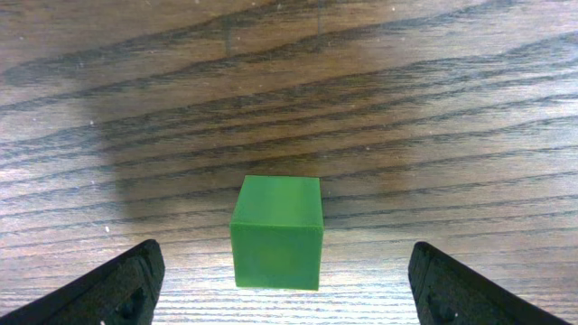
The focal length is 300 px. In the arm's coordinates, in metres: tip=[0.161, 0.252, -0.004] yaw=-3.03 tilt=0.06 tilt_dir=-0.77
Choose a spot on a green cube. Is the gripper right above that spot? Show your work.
Green cube: pixel (277, 216)
Going straight down, the gripper lands at: (288, 256)
Error right in the picture: about -0.003 m
Error up in the picture: about 0.020 m
Picture right, in the arm's axes = (cos(yaw), sin(yaw)) = (cos(-3.03), sin(-3.03)) = (-0.994, -0.111)
Picture up, in the arm's axes = (-sin(yaw), cos(yaw)) = (0.111, -0.994)
Move = error right * picture right + error up * picture up = -0.003 * (-0.994, -0.111) + 0.020 * (0.111, -0.994) = (0.005, -0.020) m
Goal = tip + move = (0.161, 0.252) + (0.005, -0.020) = (0.166, 0.232) m
Length of the move = sqrt(0.005^2 + (-0.020)^2) = 0.021 m
Lined up (within 0.02 m)? 0.021 >= 0.02, so no
